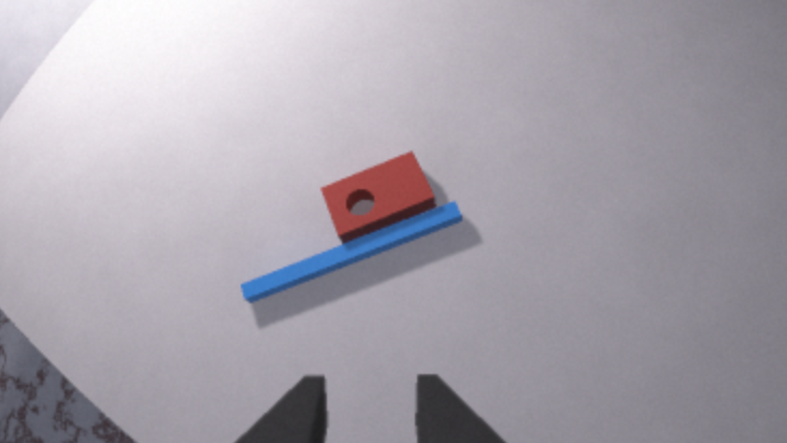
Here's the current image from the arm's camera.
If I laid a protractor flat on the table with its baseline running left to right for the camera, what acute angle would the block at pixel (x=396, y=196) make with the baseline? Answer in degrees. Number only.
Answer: 21
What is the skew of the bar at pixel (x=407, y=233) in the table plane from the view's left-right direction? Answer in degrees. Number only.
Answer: 20
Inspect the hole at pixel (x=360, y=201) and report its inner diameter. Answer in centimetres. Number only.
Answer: 2.5
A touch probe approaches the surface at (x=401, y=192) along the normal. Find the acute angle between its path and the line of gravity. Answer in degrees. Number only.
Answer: 0
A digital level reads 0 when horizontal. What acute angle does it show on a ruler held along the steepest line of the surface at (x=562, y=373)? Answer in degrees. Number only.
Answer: 0
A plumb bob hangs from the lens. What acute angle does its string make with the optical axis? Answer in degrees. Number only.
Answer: 25
